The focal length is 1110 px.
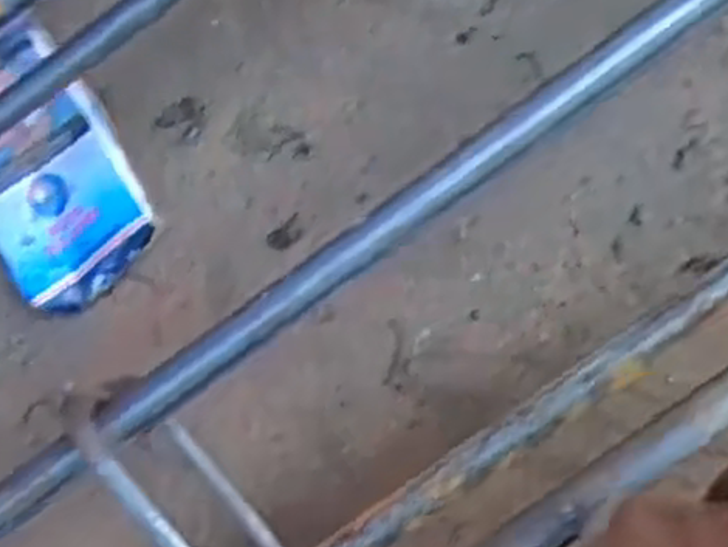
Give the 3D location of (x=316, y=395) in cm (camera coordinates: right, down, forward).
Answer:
(-1.7, 4.2, 38.5)

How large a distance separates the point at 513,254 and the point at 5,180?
17.8 cm

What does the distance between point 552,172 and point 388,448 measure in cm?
10.8

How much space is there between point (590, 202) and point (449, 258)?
50 mm

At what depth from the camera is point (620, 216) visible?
37.4 cm

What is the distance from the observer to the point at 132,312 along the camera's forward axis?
387 millimetres

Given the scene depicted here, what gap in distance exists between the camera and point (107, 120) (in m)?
0.384

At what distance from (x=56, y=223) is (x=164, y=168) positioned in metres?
0.043

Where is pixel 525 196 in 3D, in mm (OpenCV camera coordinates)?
(54, -26, 379)

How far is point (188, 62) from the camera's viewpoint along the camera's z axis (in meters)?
0.391

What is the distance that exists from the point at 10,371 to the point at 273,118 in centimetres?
13.1

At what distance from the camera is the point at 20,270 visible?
1.245 ft

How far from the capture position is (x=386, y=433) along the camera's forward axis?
380 mm

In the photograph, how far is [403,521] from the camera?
0.287 m

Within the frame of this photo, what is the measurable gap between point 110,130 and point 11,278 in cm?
6.3

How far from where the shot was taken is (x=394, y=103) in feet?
1.256

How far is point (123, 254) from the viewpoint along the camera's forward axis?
1.243 ft

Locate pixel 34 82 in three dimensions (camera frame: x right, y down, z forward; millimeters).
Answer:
(-89, -52, 295)
